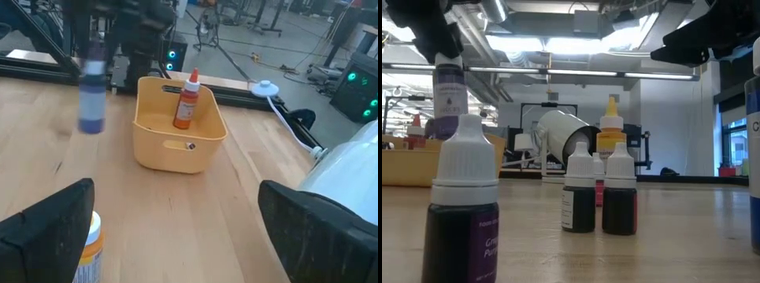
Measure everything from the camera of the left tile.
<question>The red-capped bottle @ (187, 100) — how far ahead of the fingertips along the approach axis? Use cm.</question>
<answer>approx. 39.9 cm</answer>
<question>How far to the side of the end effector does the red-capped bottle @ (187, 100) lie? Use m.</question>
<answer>right 0.053 m</answer>
